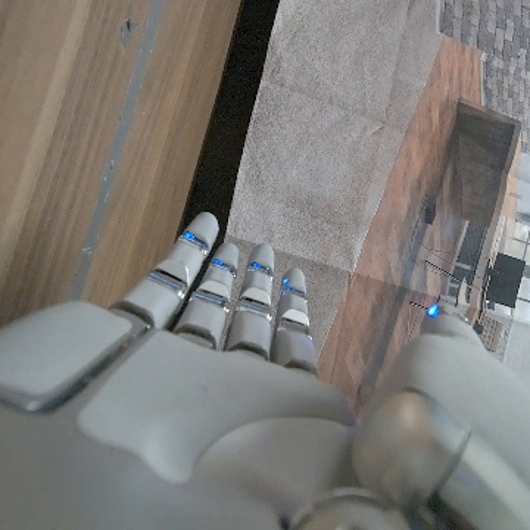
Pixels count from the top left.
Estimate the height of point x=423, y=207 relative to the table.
It's 34.9 centimetres up.

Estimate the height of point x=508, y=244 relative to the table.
Its height is 50.9 centimetres.

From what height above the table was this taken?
It's 12.1 centimetres up.

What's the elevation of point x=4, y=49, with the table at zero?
Its height is 0.0 centimetres.

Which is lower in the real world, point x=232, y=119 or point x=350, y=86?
It's point x=232, y=119.

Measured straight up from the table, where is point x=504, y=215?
It's 49.1 centimetres up.

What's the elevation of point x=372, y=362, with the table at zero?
Its height is 32.5 centimetres.

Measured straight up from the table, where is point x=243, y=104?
Its height is 4.3 centimetres.

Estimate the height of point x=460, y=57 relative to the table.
Its height is 35.3 centimetres.

